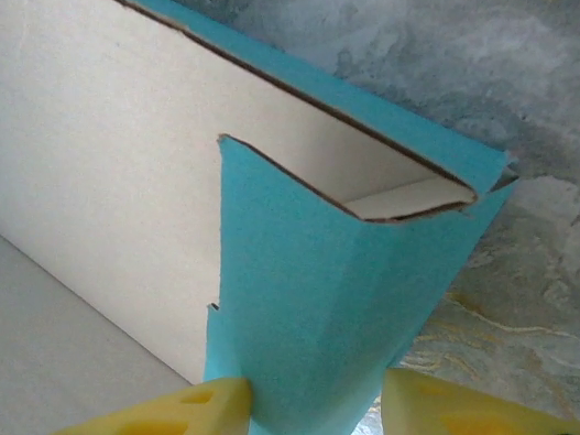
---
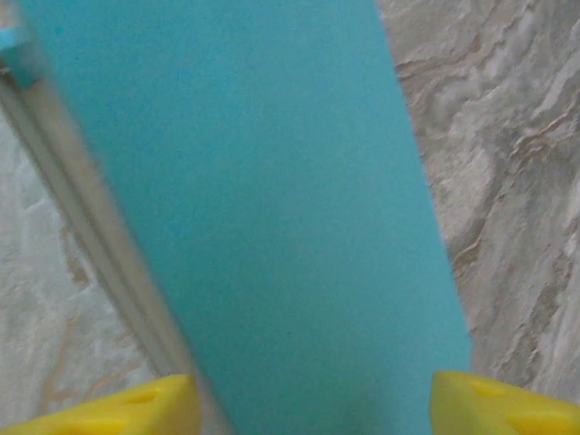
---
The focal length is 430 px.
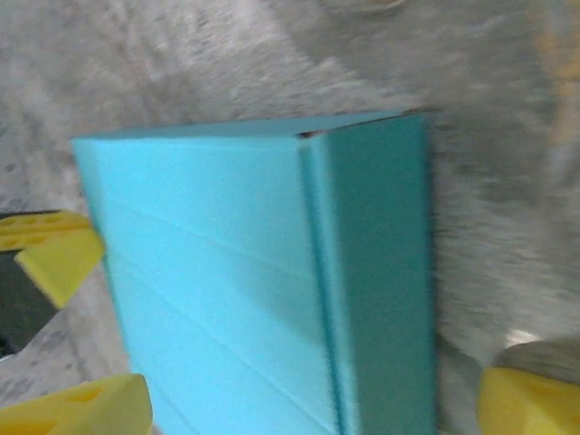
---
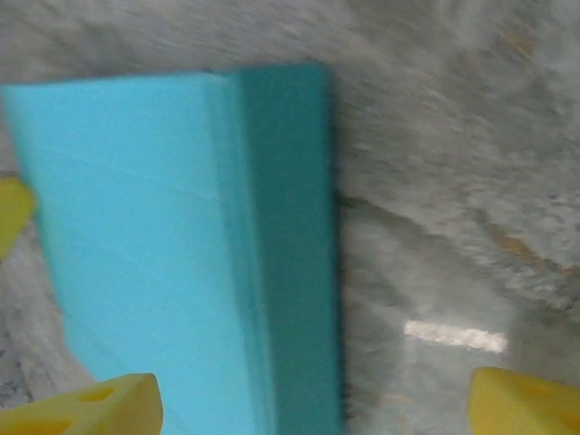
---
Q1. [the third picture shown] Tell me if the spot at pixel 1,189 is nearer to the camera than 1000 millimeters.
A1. Yes.

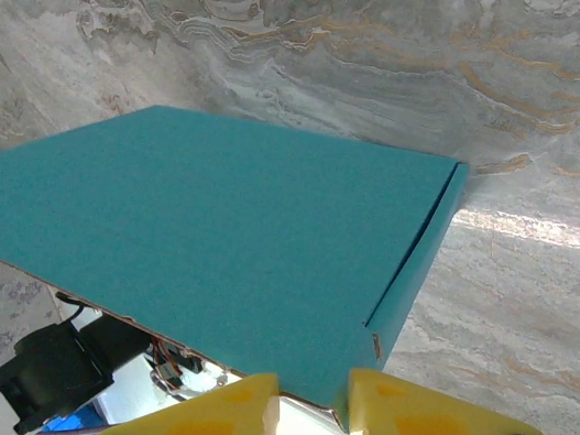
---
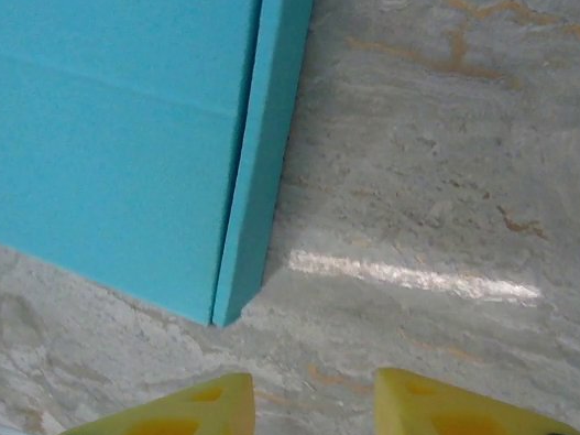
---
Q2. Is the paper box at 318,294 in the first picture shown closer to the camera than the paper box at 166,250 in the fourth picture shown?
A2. Yes.

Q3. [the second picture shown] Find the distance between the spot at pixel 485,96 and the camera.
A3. Roughly 242 millimeters.

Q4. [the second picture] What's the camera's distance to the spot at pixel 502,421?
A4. Roughly 67 millimeters.

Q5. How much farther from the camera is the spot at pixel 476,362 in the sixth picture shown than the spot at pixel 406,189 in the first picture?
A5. 70 millimeters.

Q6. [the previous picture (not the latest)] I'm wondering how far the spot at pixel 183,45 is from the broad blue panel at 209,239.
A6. Roughly 194 millimeters.

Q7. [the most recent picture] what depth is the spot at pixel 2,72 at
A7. Roughly 135 millimeters.

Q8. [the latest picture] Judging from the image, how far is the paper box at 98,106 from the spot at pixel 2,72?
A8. Roughly 36 millimeters.

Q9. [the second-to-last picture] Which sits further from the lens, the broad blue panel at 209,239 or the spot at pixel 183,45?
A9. The spot at pixel 183,45.

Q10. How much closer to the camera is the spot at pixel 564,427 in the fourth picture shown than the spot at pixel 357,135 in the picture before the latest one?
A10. 172 millimeters.

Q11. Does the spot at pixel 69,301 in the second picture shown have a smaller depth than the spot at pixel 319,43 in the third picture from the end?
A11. No.

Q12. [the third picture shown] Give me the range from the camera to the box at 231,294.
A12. Roughly 117 millimeters.

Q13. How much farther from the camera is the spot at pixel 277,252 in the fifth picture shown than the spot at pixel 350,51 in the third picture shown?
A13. 43 millimeters.

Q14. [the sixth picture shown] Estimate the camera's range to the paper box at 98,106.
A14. Roughly 126 millimeters.

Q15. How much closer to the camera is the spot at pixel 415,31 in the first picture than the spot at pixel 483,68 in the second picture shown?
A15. 175 millimeters.

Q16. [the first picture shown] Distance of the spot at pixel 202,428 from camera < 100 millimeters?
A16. Yes.

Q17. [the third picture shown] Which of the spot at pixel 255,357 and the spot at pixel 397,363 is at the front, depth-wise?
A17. The spot at pixel 397,363.

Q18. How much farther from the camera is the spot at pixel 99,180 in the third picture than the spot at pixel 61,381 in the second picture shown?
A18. 38 millimeters.

